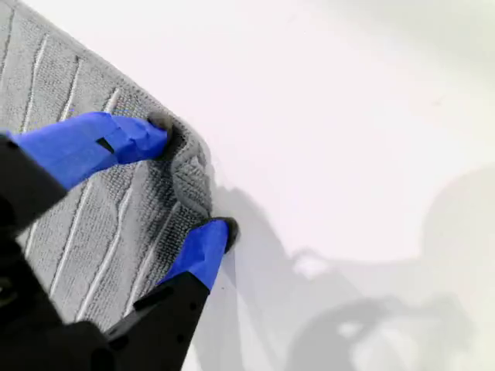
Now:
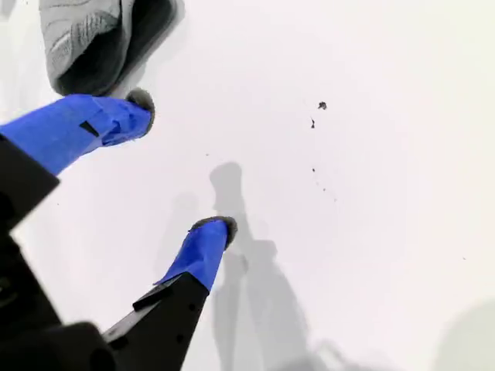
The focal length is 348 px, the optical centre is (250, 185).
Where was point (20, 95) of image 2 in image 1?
out of view
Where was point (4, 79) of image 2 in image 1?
out of view
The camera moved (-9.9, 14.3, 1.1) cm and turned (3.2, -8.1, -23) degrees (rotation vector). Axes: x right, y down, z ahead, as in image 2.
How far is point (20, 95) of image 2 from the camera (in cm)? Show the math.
Match in image 1: out of view, so can't triangulate
Estimated depth ≈ 33.6 cm
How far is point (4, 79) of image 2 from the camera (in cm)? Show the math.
Match in image 1: out of view, so can't triangulate
Estimated depth ≈ 35.4 cm
